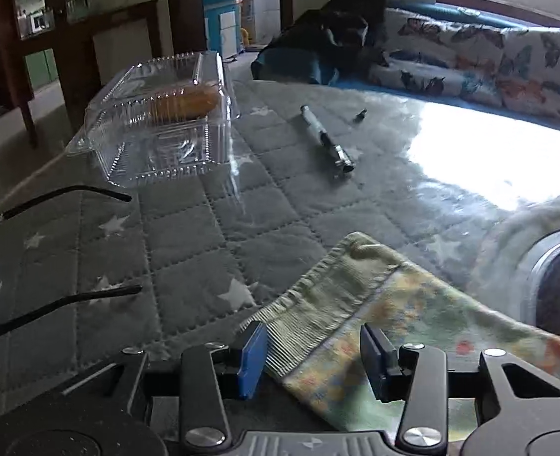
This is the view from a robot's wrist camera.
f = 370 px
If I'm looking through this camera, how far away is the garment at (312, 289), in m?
Its depth is about 0.200 metres.
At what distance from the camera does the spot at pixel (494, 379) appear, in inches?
Maybe 2.8 inches.
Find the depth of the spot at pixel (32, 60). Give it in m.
Somewhere near 2.642 metres.
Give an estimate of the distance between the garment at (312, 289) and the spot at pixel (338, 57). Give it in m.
approx 1.288 metres
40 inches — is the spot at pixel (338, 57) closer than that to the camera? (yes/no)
No.
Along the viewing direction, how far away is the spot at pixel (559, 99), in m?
1.262 metres, roughly.
